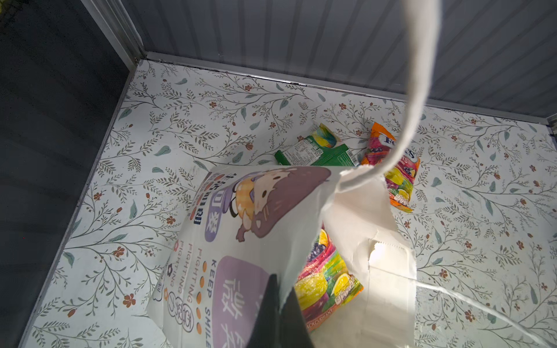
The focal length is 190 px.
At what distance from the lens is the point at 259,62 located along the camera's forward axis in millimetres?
503

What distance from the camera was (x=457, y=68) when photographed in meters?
0.474

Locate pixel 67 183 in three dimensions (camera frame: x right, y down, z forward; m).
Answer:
(-0.387, 0.015, 0.358)

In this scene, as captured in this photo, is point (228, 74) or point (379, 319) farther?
point (228, 74)

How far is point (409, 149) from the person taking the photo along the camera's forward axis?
43.8 centimetres

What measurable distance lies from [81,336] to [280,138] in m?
0.452

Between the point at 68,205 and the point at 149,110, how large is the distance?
0.223 meters

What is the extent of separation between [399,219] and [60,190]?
652 mm

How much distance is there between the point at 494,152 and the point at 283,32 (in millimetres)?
601

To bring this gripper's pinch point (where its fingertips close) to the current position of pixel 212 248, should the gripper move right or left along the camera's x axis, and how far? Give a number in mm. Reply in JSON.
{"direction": "left", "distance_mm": 49}

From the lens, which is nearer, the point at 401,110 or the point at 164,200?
the point at 164,200

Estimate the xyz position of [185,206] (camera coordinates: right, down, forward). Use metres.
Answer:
(-0.177, 0.056, 0.370)

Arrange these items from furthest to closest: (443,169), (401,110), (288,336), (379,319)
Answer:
(401,110)
(443,169)
(379,319)
(288,336)

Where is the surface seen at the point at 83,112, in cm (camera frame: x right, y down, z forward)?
(-37.7, -11.1, 37.6)

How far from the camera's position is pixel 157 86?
443mm

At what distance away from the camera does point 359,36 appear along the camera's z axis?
1.391 feet

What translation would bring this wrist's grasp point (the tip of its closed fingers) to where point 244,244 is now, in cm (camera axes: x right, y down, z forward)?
(-2.1, -1.0, 2.6)

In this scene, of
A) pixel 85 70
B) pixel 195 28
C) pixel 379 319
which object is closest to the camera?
pixel 379 319

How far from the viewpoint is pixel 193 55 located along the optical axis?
501 millimetres

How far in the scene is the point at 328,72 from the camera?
0.515m

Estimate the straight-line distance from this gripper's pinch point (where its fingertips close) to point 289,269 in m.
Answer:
0.018

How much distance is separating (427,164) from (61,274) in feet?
2.437

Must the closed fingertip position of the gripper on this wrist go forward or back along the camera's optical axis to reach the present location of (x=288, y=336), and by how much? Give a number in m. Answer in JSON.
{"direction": "back", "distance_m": 0.034}

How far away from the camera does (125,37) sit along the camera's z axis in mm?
437

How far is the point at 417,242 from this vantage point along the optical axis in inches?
15.85

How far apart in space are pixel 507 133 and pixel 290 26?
635mm

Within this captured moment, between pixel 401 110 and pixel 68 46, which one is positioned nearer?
pixel 68 46
